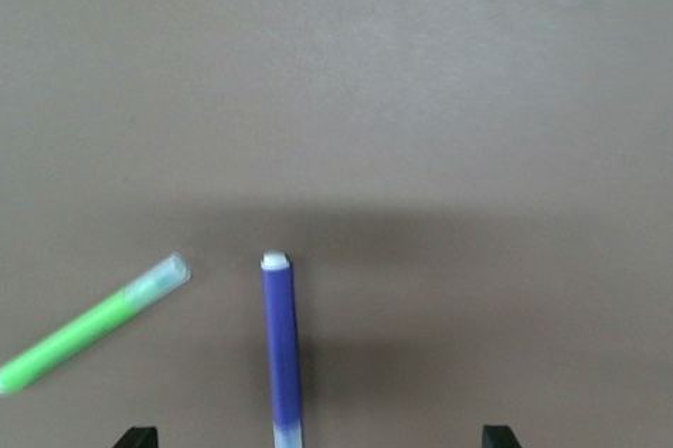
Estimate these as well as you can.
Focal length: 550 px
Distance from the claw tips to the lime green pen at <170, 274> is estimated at 6.5 inches.
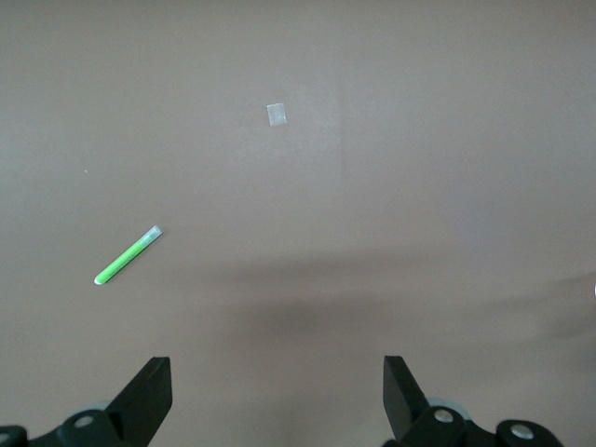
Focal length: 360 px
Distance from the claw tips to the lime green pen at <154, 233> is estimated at 17.6 inches.
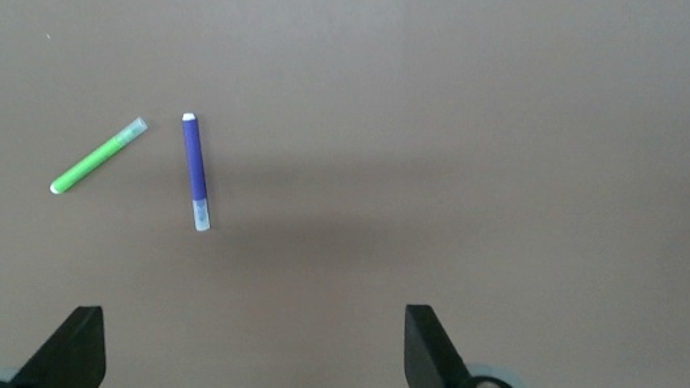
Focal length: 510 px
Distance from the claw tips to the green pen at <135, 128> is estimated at 17.2 inches.
